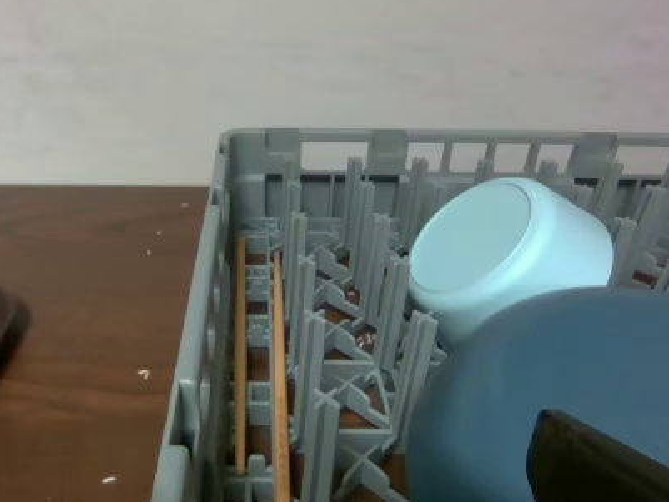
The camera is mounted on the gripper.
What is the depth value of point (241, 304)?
It's roughly 38.3 centimeters from the lens.
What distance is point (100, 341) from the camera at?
Estimated at 36.1 centimeters.
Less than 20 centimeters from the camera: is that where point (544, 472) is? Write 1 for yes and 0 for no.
1
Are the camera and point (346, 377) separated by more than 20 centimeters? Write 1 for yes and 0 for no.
1
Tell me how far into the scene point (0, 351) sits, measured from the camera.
Depth: 34.1 centimeters.
